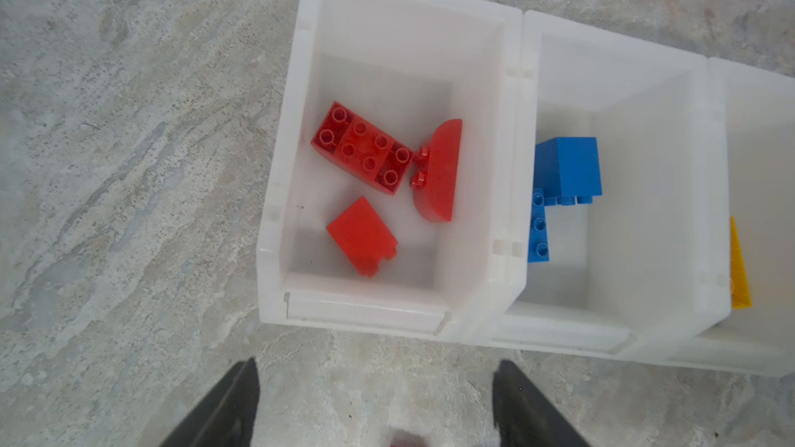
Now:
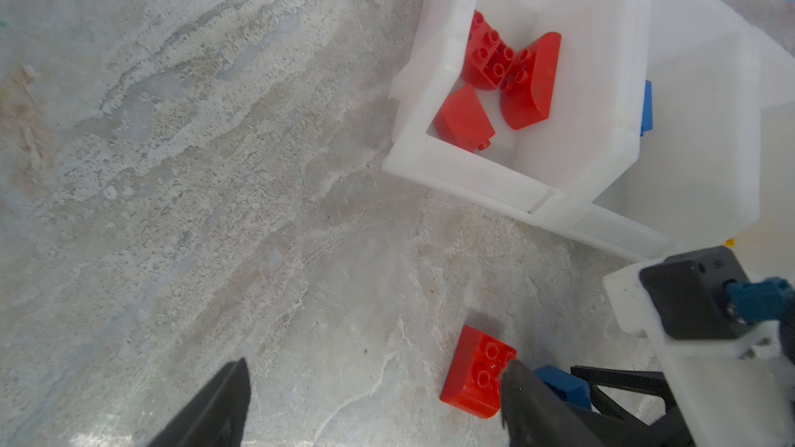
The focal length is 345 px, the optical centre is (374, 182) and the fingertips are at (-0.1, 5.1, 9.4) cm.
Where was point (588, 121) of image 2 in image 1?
[475, 238]
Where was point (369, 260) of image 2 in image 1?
[277, 396]
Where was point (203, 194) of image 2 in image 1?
[107, 363]
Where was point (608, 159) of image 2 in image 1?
[491, 287]
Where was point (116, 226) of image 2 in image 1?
[35, 407]
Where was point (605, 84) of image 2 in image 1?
[485, 197]
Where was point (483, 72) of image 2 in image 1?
[376, 181]
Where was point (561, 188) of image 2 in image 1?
[457, 311]
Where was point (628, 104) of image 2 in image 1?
[509, 224]
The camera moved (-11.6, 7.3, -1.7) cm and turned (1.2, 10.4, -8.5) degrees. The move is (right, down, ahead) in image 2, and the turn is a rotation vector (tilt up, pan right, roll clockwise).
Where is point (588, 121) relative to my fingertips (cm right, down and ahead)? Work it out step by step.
Same point in image 1: (475, 238)
Lens distortion: small
With the camera's turn undone = (475, 238) rotated by (-1.2, -10.4, 8.5) degrees = (401, 253)
Parallax in x = 401 - 588 = -187 px
Pixels from centre = 401 - 374 = 27 px
Depth = (focal length * move right - pixels from centre * move ahead) / parallax = (345 * (-11.6) - 27 * (-1.7)) / (-187) = (-4002 - (-45.9)) / (-187) = -3956.1 / (-187) = 21.2 cm
Right of the camera: about 13.2 cm
Down from the camera: about -3.5 cm
Offset = (right, down, depth) - fingertips = (13.2, -3.5, 21.2) - (-0.1, 5.1, 9.4) = (13.3, -8.6, 11.8) cm
Is that point where the fingertips would close? no
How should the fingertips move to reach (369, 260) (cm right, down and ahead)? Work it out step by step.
Same point in image 1: (277, 396)
Lens distortion: small
With the camera's turn undone = (277, 396) rotated by (-1.2, -10.4, 8.5) degrees = (168, 401)
Parallax in x = 168 - 369 = -201 px
Pixels from centre = 168 - 374 = -206 px
Depth = (focal length * move right - pixels from centre * move ahead) / parallax = (345 * (-11.6) - (-206) * (-1.7)) / (-201) = (-4002 - 350.2) / (-201) = -4352.2 / (-201) = 21.7 cm
Right of the camera: about -0.3 cm
Down from the camera: about 4.6 cm
Offset = (right, down, depth) - fingertips = (-0.3, 4.6, 21.7) - (-0.1, 5.1, 9.4) = (-0.2, -0.5, 12.3) cm
Is that point where the fingertips would close? no
